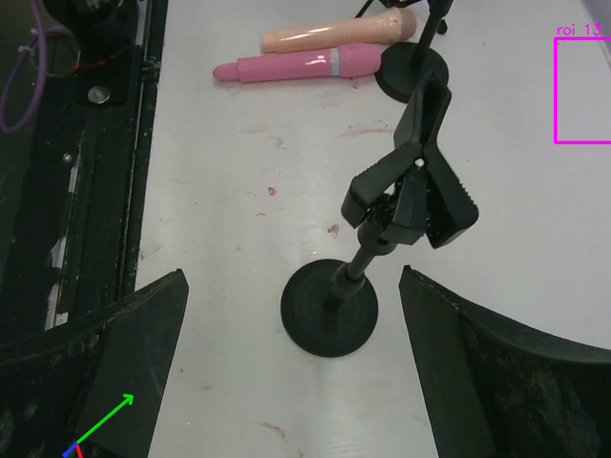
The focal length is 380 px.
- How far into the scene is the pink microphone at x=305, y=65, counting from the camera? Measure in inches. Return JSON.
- {"value_in": 20.6}
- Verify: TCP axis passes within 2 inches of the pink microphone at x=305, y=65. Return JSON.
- {"value": false}
